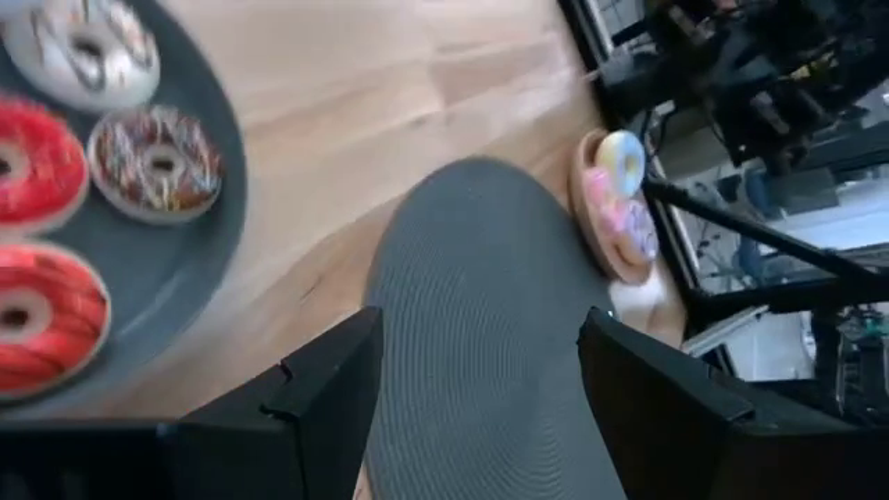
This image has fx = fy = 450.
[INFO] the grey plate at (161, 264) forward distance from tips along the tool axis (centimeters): 8.4
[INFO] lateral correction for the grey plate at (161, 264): left
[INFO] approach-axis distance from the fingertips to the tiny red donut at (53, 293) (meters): 0.042
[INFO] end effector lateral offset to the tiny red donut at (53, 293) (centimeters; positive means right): -14.5
